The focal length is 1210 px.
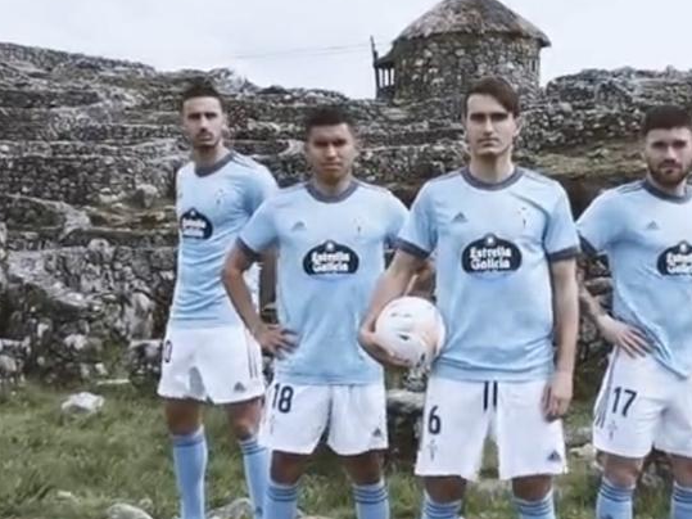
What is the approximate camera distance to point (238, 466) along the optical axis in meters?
9.42

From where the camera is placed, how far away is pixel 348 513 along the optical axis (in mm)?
7938

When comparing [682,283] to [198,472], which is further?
[198,472]

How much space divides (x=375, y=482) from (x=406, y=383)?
19.5ft

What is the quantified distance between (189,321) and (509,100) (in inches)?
93.7

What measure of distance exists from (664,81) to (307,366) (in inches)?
1302

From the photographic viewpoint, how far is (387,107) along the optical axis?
38.2 m

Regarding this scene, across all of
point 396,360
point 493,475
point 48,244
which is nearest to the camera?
point 396,360

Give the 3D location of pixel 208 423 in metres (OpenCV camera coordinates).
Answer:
(-1.18, 1.43, 10.77)

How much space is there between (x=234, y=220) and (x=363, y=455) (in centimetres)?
158

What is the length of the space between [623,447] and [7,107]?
114 feet

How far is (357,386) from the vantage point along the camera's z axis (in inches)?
215

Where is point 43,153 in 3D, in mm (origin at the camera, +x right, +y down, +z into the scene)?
(-6946, -2456, 28955)

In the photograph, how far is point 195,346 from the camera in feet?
21.2

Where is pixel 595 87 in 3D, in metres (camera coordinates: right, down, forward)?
(7.18, -4.96, 34.29)

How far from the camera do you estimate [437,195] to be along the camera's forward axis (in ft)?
16.7

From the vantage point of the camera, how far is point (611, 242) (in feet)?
17.4

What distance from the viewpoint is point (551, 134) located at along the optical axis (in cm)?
2635

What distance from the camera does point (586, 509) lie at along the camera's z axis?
782 cm

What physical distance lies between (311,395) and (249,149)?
23.4 metres

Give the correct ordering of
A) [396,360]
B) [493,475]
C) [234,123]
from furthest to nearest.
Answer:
[234,123] → [493,475] → [396,360]

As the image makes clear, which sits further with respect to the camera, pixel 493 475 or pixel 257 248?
pixel 493 475

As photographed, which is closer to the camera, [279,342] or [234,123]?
[279,342]
